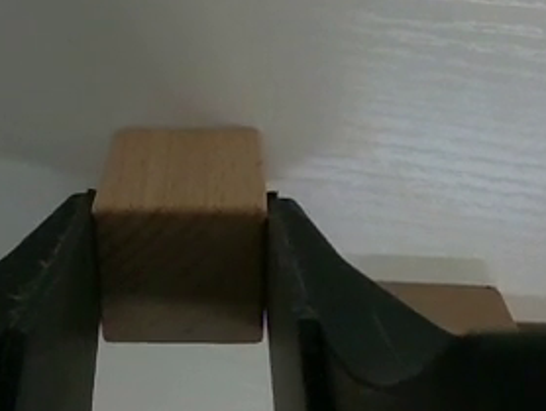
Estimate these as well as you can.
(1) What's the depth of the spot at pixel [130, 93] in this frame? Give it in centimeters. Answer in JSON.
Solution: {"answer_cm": 14.8}
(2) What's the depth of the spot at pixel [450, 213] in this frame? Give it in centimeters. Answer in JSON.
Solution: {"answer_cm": 16.7}
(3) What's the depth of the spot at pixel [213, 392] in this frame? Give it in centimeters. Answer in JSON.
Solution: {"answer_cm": 19.2}
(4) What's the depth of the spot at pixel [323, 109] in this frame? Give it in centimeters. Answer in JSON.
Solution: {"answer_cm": 15.2}
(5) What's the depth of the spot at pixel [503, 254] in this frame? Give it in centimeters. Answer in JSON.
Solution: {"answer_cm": 17.4}
